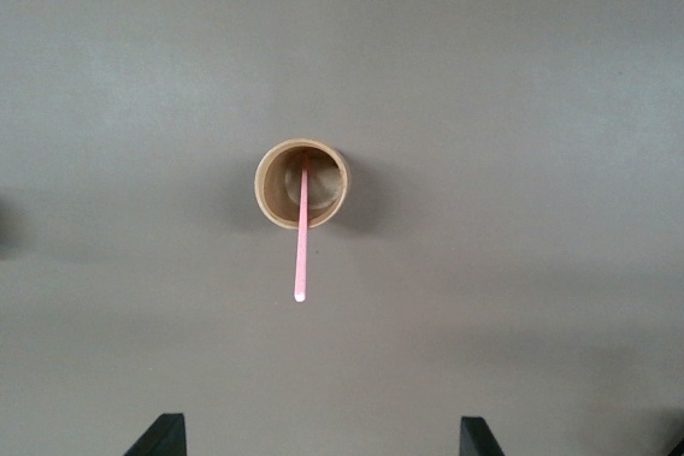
Approach-axis distance from fingertips to the pink chopstick at (301, 238), please. Answer: ~9.1 inches
How far should the hand move laterally to line up with the tan cup at (282, 191)? Answer: 2.6 inches left
How much should the claw move across and up or down to aim at the pink chopstick at (301, 238)? Answer: 1.3 inches left and 1.9 inches up
camera to the tan cup at (282, 191) distance pls Answer: ~19.5 inches
As viewed from the wrist camera, by how much is the tan cup at (282, 191) above or below the gripper's line? Answer: 3.6 inches up
